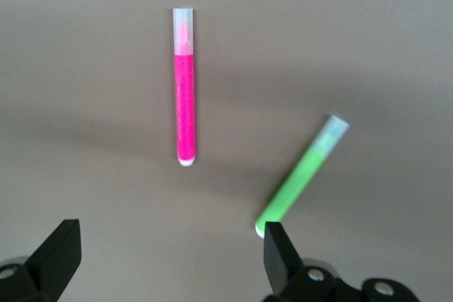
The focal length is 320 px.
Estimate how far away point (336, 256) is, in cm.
31.3
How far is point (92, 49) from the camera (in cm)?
26.3
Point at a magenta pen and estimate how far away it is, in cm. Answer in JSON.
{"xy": [182, 16], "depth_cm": 24.3}
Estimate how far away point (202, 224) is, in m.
0.312
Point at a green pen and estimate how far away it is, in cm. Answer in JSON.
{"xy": [336, 127], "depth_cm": 26.6}
